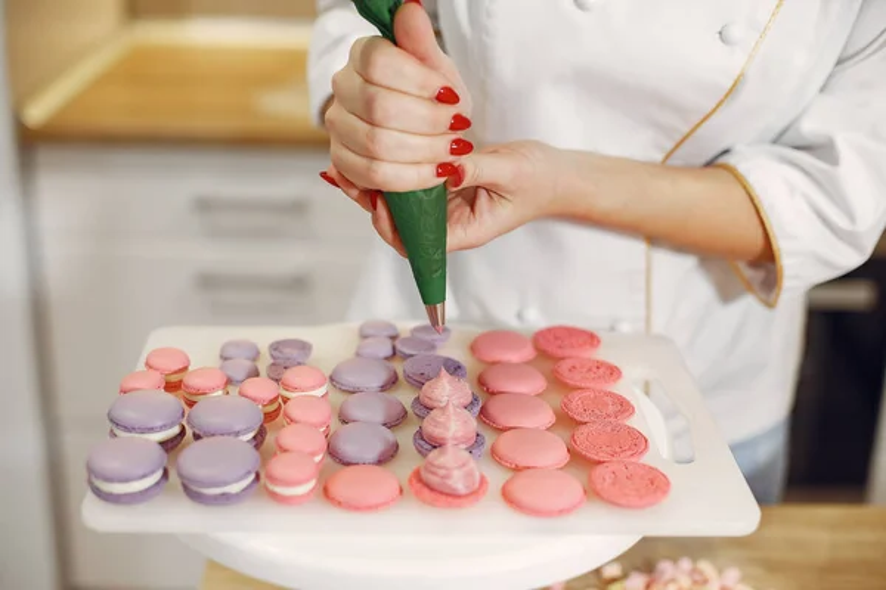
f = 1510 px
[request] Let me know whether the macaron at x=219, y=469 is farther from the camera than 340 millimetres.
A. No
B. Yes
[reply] B. Yes
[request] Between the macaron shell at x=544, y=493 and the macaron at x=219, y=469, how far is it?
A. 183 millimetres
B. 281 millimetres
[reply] A. 183 millimetres
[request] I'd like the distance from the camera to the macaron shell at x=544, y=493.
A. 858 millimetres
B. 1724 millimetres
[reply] A. 858 millimetres
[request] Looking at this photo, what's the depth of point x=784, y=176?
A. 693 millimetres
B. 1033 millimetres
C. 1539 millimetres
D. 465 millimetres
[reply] B. 1033 millimetres
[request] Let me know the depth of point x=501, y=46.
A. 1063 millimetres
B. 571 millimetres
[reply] A. 1063 millimetres
